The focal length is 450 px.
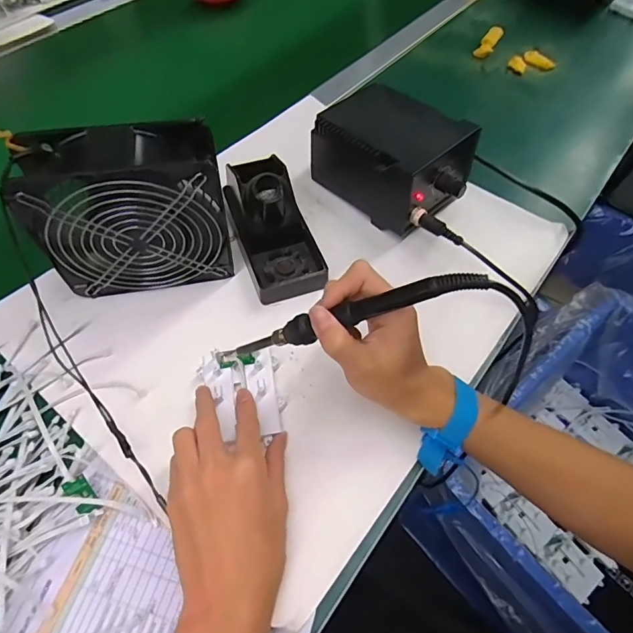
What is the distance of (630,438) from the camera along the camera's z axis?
738mm

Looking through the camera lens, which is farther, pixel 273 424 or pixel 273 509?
pixel 273 424

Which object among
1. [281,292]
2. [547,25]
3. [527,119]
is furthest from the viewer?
[547,25]

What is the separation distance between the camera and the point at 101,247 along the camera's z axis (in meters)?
0.371

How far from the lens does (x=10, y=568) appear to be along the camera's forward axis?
0.975 ft

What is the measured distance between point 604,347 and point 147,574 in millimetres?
683

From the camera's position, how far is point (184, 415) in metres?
0.371

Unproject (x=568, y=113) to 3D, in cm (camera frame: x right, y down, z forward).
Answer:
(36.5, -29.4, 64.7)

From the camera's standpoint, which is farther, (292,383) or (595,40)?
(595,40)

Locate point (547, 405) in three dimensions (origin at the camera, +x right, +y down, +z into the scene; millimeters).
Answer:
(402, 154, 781)

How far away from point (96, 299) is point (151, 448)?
6.56 inches

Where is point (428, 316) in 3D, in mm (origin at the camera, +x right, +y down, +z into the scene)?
(97, 0, 390)

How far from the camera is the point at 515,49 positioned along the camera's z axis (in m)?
0.678

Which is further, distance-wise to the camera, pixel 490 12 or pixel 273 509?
pixel 490 12

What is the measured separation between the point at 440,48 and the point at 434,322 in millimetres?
526

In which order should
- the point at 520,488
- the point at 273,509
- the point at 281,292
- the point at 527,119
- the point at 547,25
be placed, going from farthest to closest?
the point at 547,25 > the point at 527,119 > the point at 281,292 > the point at 520,488 > the point at 273,509

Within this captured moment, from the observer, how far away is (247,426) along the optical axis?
0.338m

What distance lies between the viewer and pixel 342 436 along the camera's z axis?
15.08 inches

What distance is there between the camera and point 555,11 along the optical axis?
0.736 metres

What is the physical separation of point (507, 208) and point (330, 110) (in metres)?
0.232

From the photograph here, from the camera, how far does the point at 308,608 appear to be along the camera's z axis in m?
0.298

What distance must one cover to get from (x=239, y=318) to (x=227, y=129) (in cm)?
84.0

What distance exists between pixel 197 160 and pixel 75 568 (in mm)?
310
